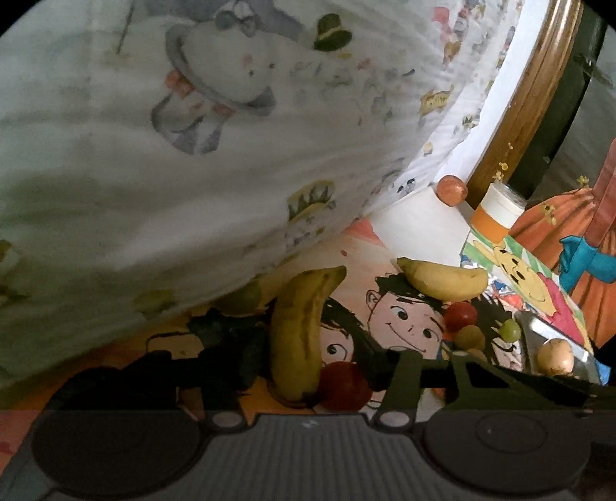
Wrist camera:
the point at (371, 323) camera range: 214 mm
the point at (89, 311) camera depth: 68 mm
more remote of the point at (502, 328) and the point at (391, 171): the point at (502, 328)
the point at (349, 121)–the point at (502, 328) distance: 277 mm
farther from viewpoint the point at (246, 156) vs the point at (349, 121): the point at (349, 121)
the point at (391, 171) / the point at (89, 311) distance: 200 mm
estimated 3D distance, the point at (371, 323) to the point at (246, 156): 167 mm
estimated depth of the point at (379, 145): 148 mm
